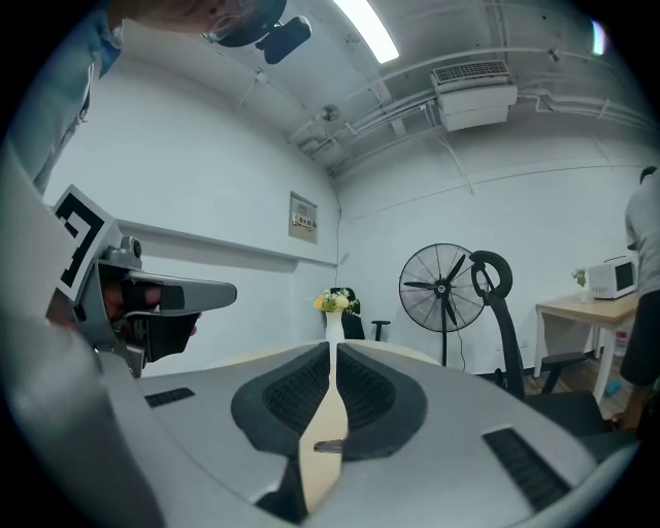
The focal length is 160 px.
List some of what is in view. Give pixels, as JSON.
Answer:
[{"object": "clip", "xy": [328, 447]}]

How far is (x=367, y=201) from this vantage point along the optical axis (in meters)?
2.201

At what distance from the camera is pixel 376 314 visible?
192.2 centimetres

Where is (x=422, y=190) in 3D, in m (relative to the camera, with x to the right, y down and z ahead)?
(1.146, -0.928, 1.762)

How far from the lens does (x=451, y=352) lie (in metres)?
1.287

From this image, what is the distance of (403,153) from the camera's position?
1.934 m

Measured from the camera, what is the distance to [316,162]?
224.0 cm

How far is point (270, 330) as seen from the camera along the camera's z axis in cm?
140.3

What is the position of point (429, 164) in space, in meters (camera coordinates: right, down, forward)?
(1.295, -1.321, 1.715)

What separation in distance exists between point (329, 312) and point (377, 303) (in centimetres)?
139.6

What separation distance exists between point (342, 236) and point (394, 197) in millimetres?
944

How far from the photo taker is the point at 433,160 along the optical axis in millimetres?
1680

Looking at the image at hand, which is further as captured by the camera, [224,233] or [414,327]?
[414,327]

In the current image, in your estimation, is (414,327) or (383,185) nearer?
(414,327)

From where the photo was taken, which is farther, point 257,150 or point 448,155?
point 448,155

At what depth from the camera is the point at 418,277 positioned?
4.598 ft

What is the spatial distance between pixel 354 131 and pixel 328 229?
1440 millimetres

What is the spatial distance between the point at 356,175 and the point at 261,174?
1.574 meters
